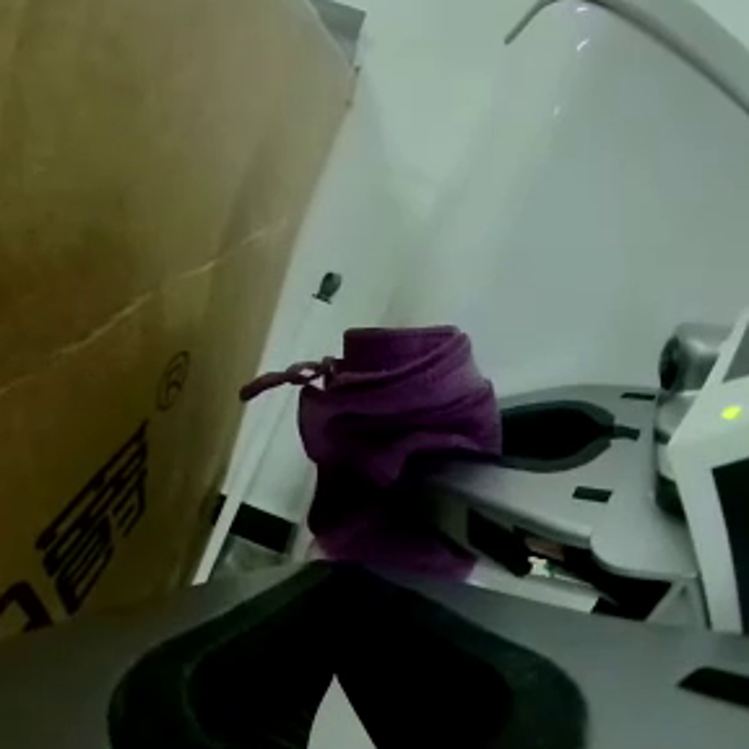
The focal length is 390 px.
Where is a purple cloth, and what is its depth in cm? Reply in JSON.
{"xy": [407, 401], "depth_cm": 14.2}
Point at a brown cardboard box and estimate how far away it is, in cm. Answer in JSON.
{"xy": [100, 97], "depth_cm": 6.6}
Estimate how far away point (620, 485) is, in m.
0.097
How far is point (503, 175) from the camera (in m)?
0.150
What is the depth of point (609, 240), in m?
0.145
